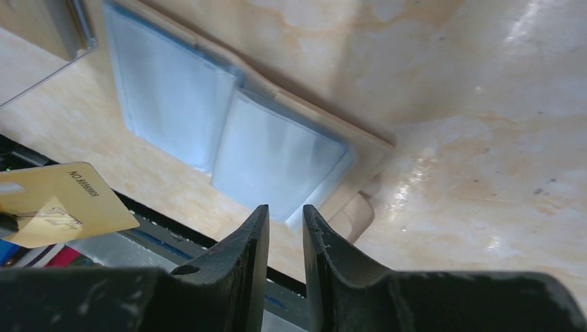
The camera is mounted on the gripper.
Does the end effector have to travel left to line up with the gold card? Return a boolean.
true
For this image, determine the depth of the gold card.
0.120 m
